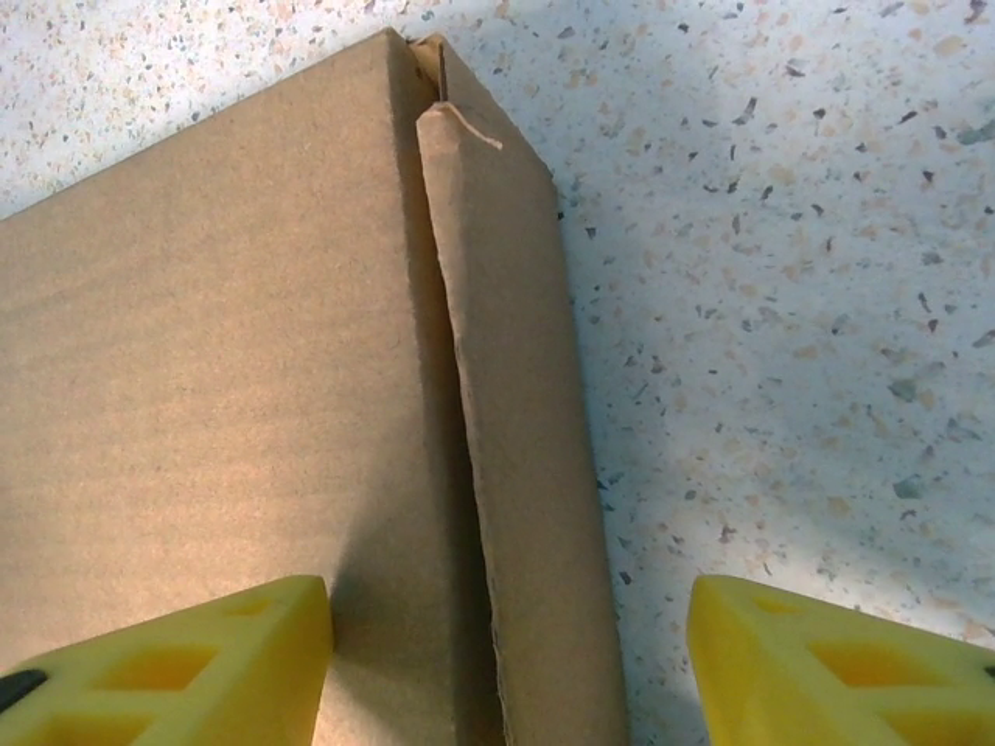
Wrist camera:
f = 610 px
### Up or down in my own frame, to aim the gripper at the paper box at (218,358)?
Up.

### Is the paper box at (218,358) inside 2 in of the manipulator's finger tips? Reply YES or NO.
NO.

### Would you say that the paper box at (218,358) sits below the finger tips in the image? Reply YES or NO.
NO.

